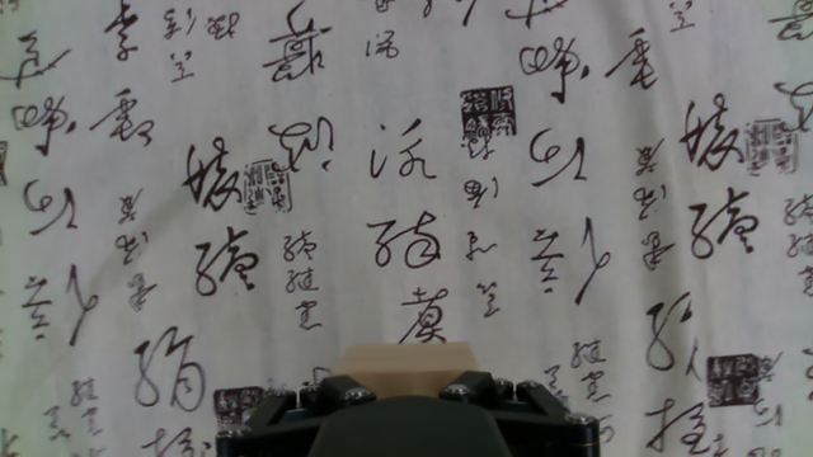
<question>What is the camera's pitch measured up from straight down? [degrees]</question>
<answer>3</answer>
